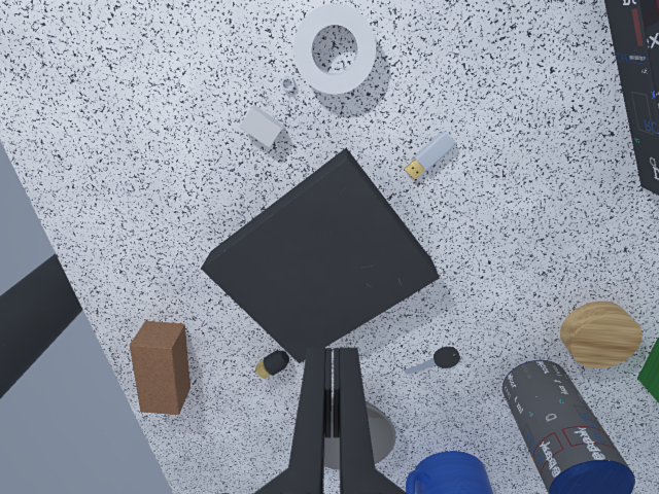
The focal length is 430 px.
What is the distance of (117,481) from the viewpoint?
1.987 m

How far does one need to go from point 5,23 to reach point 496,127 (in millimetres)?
372

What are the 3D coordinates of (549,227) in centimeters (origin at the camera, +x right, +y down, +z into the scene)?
(19.1, -1.7, 37.0)

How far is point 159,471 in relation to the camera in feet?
6.399

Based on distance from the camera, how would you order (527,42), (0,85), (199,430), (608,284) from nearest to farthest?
(527,42) < (0,85) < (608,284) < (199,430)

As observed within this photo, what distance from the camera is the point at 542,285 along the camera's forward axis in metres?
0.396

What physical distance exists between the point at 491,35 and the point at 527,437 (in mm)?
341

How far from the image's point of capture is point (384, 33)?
0.305m

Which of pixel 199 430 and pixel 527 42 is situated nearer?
pixel 527 42

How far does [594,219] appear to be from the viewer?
366 mm

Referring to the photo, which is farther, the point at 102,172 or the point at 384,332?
the point at 384,332

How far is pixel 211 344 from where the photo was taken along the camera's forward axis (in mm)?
436

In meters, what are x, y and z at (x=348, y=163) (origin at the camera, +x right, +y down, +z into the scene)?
(0.014, -0.062, 0.314)

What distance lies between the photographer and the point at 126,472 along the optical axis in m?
1.959

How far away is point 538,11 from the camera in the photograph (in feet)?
0.975

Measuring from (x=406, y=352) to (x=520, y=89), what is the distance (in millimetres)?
263

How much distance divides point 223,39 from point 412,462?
19.25 inches
